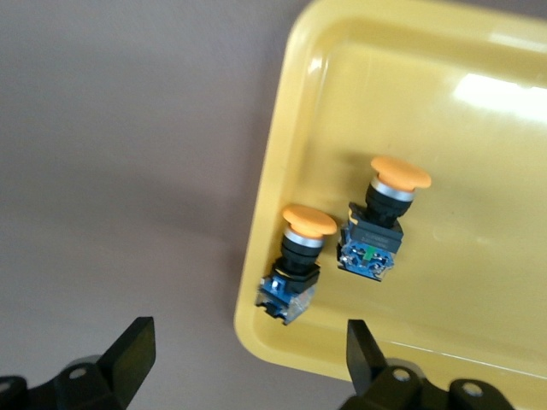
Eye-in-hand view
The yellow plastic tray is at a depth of 0.209 metres.
